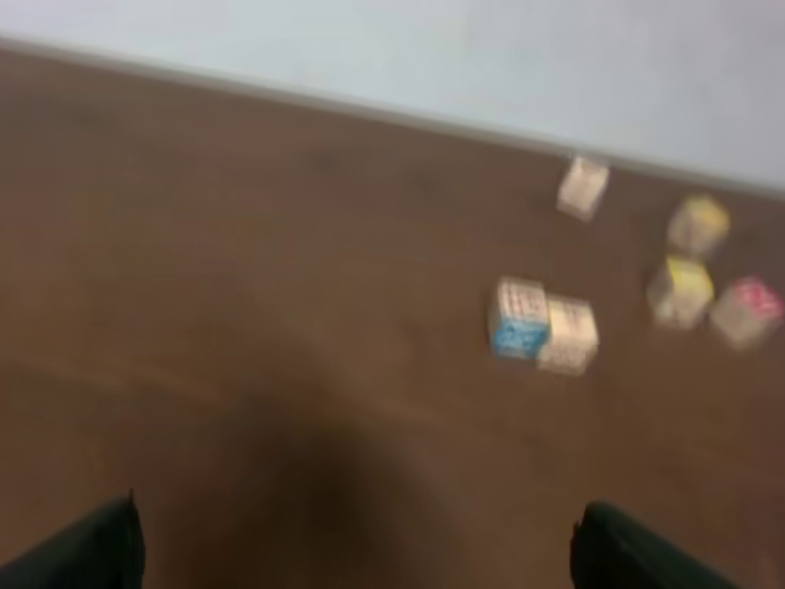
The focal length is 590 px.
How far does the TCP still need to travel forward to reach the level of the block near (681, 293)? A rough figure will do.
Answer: 31 centimetres
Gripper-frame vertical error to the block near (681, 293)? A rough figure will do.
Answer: Down by 9 centimetres
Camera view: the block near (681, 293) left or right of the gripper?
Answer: Right
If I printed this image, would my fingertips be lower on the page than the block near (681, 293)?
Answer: Yes
